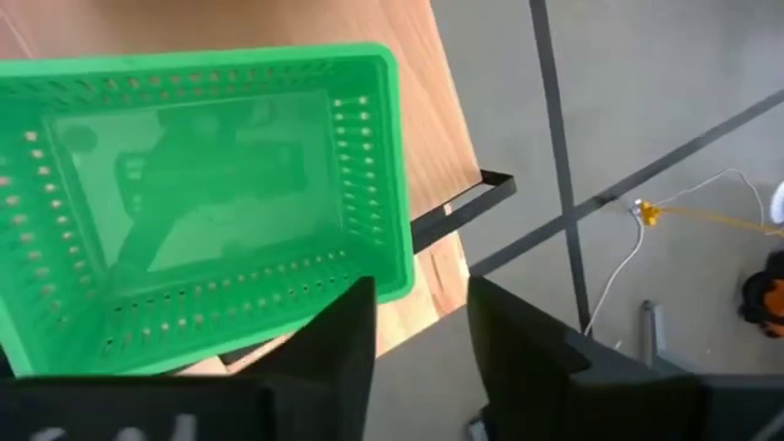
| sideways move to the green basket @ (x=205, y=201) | 111 millimetres to the left |
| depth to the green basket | 217 millimetres |
